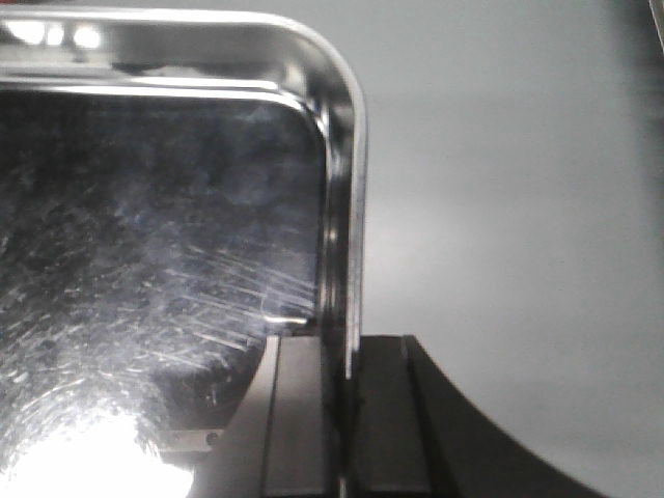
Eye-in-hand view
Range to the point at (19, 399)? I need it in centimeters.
~12.6 cm
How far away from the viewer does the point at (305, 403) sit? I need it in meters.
~0.091 m
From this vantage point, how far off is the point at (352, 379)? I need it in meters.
~0.102 m
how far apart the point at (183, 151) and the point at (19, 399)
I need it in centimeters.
~7.5 cm
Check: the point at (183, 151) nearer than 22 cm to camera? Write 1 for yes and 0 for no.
1
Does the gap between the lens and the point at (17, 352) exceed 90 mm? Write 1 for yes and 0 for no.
1
